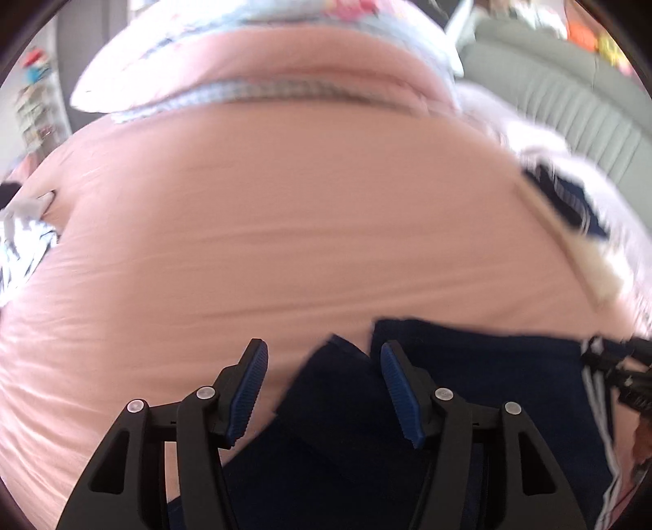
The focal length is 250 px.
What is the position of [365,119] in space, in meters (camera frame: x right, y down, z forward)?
(0.071, -0.268, 0.365)

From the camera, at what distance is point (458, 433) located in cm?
5.4

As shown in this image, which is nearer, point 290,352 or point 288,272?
point 290,352

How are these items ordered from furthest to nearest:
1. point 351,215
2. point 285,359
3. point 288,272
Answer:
point 351,215 → point 288,272 → point 285,359

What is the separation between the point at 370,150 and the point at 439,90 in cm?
30.7

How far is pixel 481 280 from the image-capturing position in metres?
0.20

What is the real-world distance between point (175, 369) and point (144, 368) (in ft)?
0.09

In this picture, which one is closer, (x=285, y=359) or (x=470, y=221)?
(x=285, y=359)

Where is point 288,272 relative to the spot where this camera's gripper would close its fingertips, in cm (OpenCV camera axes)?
(-2.5, -3.7, 5.2)

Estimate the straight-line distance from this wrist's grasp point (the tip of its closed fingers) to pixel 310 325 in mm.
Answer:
31

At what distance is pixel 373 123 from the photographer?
358mm

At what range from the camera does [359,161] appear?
0.28 meters

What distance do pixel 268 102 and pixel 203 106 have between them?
0.465 ft

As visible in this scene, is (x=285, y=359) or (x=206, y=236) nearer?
(x=285, y=359)

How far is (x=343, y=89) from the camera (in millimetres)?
390

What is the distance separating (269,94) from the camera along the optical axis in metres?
0.39

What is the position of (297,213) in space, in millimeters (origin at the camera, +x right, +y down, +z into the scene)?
(-23, -56, 219)

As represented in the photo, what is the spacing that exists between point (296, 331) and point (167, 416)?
4.00 inches

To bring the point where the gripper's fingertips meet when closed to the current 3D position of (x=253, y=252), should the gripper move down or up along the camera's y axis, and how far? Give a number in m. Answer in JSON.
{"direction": "up", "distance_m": 0.053}

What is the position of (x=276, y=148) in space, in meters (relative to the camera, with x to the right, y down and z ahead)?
(-0.060, -0.160, 0.284)

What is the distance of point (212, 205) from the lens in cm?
21.9

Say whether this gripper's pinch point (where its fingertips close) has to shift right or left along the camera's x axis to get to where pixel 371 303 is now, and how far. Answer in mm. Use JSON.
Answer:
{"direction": "right", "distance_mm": 34}

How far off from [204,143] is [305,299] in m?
0.28

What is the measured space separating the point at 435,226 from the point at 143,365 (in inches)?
10.85

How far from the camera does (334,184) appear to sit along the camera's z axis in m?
0.25

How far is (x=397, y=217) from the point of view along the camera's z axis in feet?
0.74

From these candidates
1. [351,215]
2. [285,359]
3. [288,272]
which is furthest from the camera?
[351,215]
